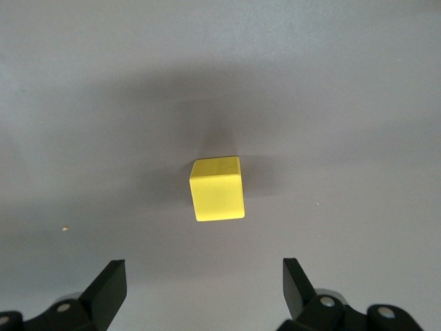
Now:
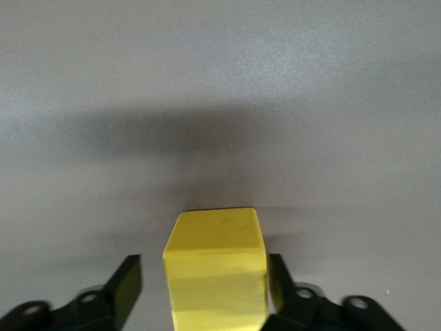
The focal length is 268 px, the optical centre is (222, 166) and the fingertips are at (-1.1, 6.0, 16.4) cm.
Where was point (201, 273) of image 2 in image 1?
[209, 188]
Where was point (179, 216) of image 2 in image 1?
[195, 162]
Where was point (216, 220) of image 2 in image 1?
[215, 163]
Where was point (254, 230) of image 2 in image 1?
[236, 166]
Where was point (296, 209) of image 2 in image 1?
[265, 156]
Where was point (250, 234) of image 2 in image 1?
[234, 168]
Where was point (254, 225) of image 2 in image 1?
[236, 164]
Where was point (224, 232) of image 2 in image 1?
[220, 169]
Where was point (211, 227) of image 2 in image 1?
[213, 166]
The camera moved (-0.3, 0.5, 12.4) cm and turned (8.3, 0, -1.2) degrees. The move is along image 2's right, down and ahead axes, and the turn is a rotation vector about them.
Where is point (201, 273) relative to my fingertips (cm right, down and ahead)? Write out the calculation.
Match in image 1: (209, 188)
Lens distortion: small
Without the rotation = (209, 188) rotated by (-8.3, 0, 1.2) degrees = (208, 228)
Shift in y = 228 - 273 = -45 px
Pixels from centre = 228 - 166 = 62 px
Depth = (focal length * move down - pixels from centre * move ahead) / shift = (268 * 0.5 - 62 * 12.4) / (-45) = (134 - 768.8) / (-45) = -634.8 / (-45) = 14.1 cm
Right of the camera = (x - centre x) * depth / focal length = (201 - 222) * 14.1 / 268 = -1.1 cm
Down from the camera = (y - centre y) * depth / focal length = (273 - 166) * 14.1 / 268 = 5.6 cm
Offset = (right, down, depth) - fingertips = (-1.1, 5.6, 14.1) - (-1.1, 6.0, 16.4) = (0.0, -0.4, -2.3) cm
Between the fingers? yes
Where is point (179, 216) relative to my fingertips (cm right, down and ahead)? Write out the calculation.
Match in image 1: (195, 162)
Lens distortion: small
Without the rotation = (195, 162) rotated by (-8.3, 0, 1.2) degrees = (194, 200)
Shift in y = 200 - 216 = -16 px
Pixels from centre = 200 - 166 = 34 px
Depth = (focal length * move down - pixels from centre * move ahead) / shift = (268 * 0.5 - 34 * 12.4) / (-16) = (134 - 421.6) / (-16) = -287.6 / (-16) = 18.0 cm
Right of the camera = (x - centre x) * depth / focal length = (179 - 222) * 18.0 / 268 = -2.9 cm
Down from the camera = (y - centre y) * depth / focal length = (216 - 166) * 18.0 / 268 = 3.4 cm
Offset = (right, down, depth) - fingertips = (-2.9, 3.4, 18.0) - (-1.1, 6.0, 16.4) = (-1.8, -2.6, 1.6) cm
Between the fingers? no
